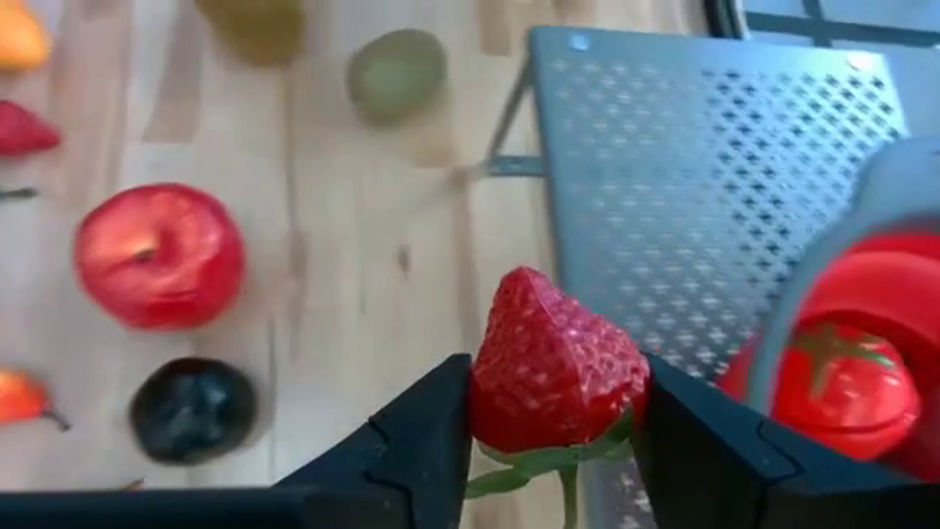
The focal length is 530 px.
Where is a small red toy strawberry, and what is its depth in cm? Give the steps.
Position in the image: (25, 136)
Opposite edges: (25, 108), (25, 154)
Span in the image = 154 - 108 = 46 px
Physical span ≈ 2.6 cm
Depth = focal length × physical span / span in the image = 530 × 2.6 / 46 = 30.0 cm
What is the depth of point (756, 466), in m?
0.06
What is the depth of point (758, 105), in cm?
27.4
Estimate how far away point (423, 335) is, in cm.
34.3
